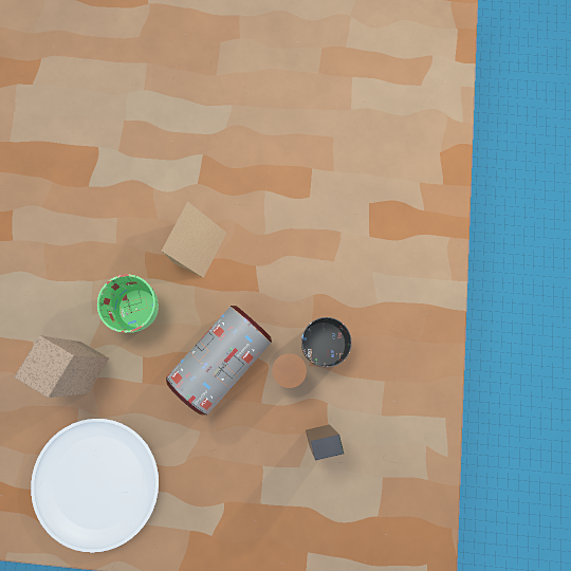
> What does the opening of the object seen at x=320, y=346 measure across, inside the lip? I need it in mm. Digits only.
56
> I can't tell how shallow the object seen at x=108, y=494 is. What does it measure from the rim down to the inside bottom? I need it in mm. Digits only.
12
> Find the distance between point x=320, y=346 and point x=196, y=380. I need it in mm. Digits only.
164
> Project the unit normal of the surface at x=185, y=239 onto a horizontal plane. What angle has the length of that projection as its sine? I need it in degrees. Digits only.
59
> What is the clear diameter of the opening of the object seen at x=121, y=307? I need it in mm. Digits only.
64
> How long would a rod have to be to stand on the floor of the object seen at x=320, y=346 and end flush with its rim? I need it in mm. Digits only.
44
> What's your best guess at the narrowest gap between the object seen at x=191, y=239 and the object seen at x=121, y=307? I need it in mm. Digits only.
39
